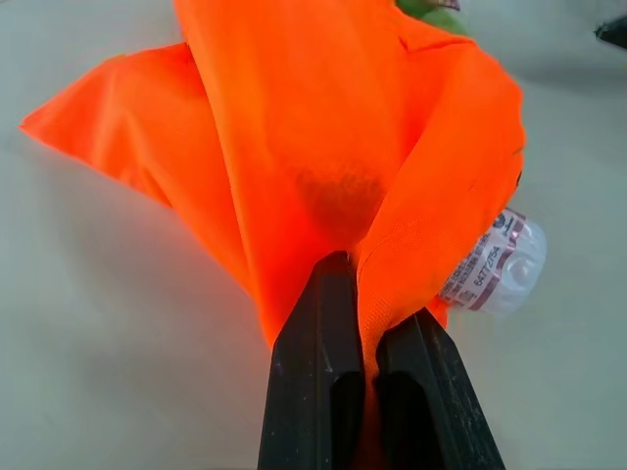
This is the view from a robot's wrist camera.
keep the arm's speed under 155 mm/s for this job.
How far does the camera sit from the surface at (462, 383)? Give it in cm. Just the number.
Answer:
6.1
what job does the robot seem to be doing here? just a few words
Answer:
picking up or moving fabric
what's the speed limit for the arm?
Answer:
the arm should stay under 155 mm/s.
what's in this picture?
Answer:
black gripper jaws are holding a bright orange cloth over a pale surface, with a small clear labelled container partly hidden beneath it.
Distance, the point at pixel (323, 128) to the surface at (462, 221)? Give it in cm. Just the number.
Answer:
5.0
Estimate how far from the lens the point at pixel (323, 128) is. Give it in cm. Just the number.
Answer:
10.9
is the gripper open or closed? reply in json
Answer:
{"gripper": "closed"}
